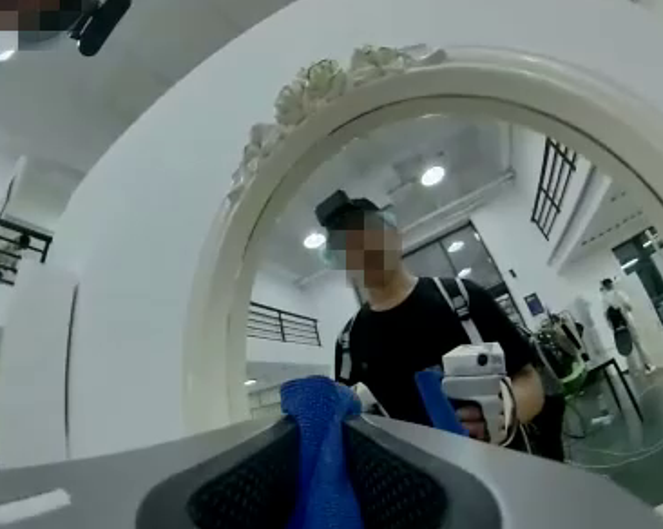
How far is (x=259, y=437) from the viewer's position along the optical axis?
0.081 meters

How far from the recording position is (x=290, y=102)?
12.38 inches

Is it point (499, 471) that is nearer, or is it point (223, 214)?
point (499, 471)

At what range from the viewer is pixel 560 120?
0.629ft

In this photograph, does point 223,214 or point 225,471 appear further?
point 223,214

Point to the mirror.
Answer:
(506,332)

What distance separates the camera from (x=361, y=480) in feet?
0.268

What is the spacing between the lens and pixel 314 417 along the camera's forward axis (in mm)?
97

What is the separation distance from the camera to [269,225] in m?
0.361

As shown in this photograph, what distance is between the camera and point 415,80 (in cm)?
26.0

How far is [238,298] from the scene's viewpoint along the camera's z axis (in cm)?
33.7

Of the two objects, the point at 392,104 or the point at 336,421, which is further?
the point at 392,104

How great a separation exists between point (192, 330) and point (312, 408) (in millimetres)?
258

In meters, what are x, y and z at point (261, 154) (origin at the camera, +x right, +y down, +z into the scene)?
(-0.087, -0.139, 0.329)

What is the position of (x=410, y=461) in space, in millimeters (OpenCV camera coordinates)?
(23, 56, 67)

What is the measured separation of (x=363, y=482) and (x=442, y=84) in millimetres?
333

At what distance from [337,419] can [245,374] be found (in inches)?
10.33
